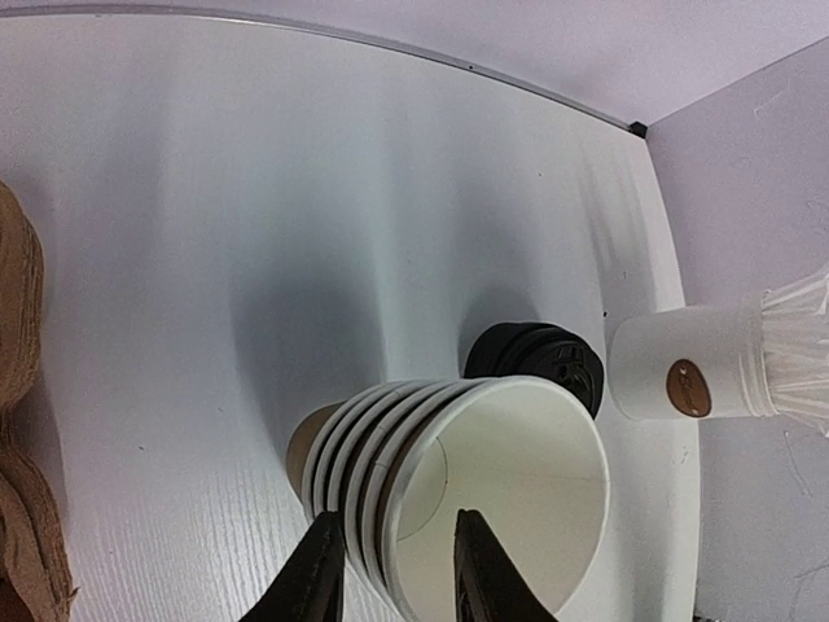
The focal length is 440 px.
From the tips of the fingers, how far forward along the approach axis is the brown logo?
roughly 18.3 centimetres
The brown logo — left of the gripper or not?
no
